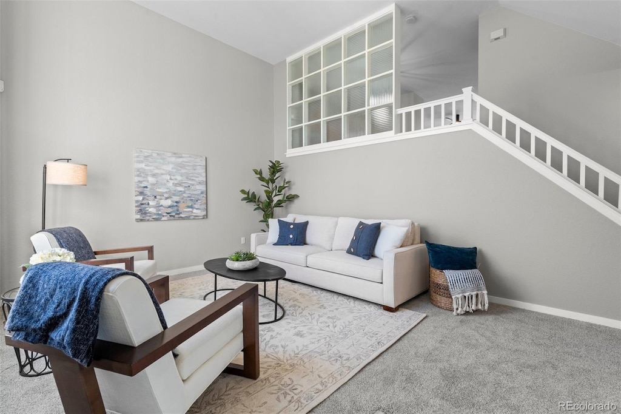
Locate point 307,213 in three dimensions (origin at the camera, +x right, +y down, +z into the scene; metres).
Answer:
(-0.05, 0.11, 5.29)

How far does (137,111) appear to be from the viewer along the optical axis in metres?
4.12

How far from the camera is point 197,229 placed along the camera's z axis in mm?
4754

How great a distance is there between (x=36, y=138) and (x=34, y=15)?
4.42 ft

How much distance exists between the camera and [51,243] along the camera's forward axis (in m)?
2.71

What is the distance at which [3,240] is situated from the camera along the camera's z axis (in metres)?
3.16

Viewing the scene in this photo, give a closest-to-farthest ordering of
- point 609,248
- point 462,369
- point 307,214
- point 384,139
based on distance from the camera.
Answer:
1. point 462,369
2. point 609,248
3. point 384,139
4. point 307,214

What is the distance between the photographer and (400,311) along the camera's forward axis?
2.97 m

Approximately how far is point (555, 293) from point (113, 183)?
516 centimetres

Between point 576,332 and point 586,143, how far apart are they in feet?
7.35

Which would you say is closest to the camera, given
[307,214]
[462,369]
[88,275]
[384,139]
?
[88,275]

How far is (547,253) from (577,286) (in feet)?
1.18

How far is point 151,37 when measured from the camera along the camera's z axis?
4234 millimetres

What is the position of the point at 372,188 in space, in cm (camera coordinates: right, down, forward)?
(90, -27, 439)

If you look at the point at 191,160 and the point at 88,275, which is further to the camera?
the point at 191,160

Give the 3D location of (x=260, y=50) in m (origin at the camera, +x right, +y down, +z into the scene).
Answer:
(-0.90, -2.80, 5.38)

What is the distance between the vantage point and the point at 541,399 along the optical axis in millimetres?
1670

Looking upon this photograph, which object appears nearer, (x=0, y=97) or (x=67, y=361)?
(x=67, y=361)

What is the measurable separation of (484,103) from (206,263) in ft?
11.9

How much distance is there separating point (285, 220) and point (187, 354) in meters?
3.34

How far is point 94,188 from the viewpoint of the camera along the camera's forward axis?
373 centimetres

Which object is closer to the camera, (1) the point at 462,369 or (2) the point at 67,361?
(2) the point at 67,361

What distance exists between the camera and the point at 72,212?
3.56m
